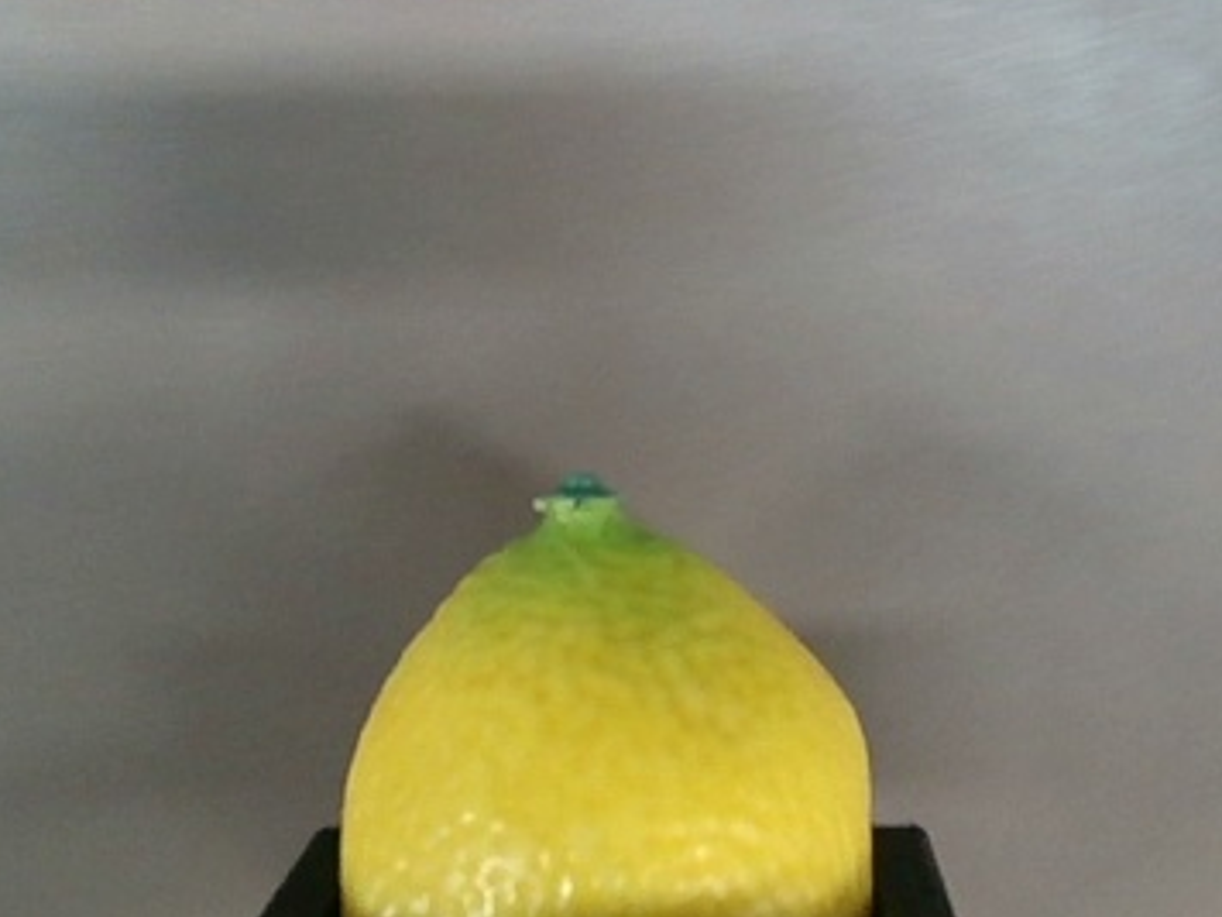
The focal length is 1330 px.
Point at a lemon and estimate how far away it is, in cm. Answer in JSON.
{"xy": [605, 801], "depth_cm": 12.9}
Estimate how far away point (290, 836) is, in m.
0.228
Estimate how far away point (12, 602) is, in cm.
21.9
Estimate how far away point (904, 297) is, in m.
0.205
